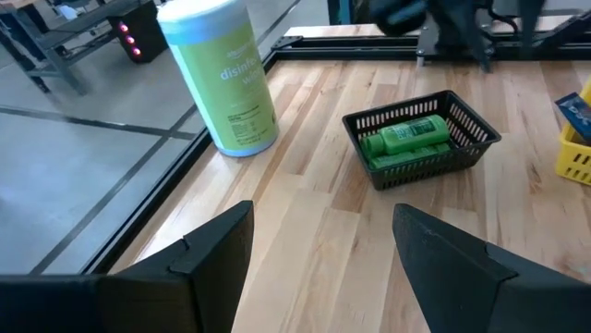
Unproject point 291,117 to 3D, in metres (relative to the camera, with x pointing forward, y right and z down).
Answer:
(0.526, -0.010, -0.092)

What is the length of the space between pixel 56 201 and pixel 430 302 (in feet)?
8.15

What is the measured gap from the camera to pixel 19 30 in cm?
326.9

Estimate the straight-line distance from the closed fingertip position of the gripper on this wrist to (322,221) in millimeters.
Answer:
255

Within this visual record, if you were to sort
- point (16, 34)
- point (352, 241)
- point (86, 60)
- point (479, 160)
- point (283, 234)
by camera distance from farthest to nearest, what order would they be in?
point (86, 60)
point (16, 34)
point (479, 160)
point (283, 234)
point (352, 241)

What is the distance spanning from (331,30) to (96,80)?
11.731ft

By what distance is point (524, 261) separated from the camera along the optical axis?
64 millimetres

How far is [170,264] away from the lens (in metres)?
0.06

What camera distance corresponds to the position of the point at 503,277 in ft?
0.19

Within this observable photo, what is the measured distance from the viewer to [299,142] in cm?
47.2

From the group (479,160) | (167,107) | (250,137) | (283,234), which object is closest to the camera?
(283,234)

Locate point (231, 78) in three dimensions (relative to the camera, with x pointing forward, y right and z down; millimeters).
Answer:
(378, -83, -115)

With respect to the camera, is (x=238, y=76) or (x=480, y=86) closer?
(x=238, y=76)

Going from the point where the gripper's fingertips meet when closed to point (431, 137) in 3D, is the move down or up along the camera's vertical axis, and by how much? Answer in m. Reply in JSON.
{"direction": "up", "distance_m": 0.058}

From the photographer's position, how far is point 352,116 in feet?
1.33

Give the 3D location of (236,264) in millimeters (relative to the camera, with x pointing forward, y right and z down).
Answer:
(85, -17, 27)

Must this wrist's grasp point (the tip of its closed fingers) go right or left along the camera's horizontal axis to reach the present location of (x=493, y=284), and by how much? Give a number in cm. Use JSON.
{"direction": "right", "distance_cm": 2.9}

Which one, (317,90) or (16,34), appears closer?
(317,90)

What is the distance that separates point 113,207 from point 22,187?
3.074 ft

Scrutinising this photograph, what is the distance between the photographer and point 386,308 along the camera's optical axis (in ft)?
0.91

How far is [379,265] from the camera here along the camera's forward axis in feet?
1.01

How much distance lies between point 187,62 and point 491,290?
1.257 feet

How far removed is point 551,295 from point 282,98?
0.56m

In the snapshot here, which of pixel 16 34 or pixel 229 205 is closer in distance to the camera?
pixel 229 205

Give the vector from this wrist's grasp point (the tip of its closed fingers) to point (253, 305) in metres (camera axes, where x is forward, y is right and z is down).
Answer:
(0.193, -0.055, 0.119)

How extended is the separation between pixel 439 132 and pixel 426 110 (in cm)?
6.3

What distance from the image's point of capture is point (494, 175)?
0.36 metres
